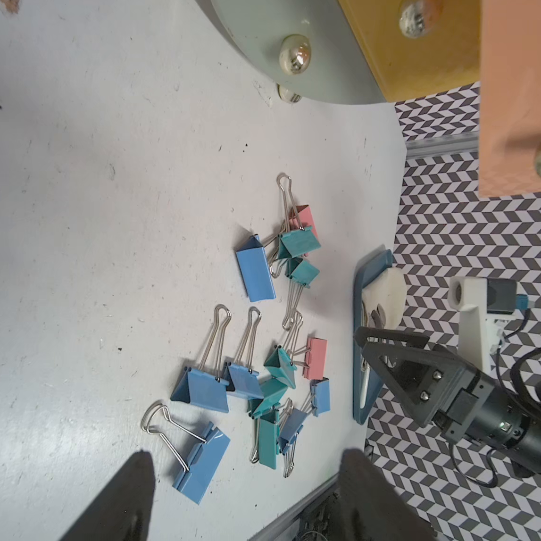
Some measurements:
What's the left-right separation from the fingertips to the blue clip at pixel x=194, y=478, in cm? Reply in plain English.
To be in line with the blue clip at pixel x=194, y=478, the fingertips should slide 3.0 centimetres left.

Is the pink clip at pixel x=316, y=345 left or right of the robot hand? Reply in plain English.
The side of the gripper that the pink clip at pixel x=316, y=345 is on is the right.

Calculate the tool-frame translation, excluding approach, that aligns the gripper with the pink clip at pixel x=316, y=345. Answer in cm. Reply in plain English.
The alignment correction needed for the pink clip at pixel x=316, y=345 in gripper coordinates is 12.0 centimetres right and 18.9 centimetres down.

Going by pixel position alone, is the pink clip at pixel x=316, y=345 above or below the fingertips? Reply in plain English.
In the 2D image, the pink clip at pixel x=316, y=345 is above the fingertips.

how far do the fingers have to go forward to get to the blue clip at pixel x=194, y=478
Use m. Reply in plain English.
The gripper's remaining advance to be level with the blue clip at pixel x=194, y=478 is 0.097 metres.

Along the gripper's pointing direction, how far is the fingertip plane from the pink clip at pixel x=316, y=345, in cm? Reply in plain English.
Along the tool axis, the pink clip at pixel x=316, y=345 sits beyond the tool tip by 29.0 centimetres.

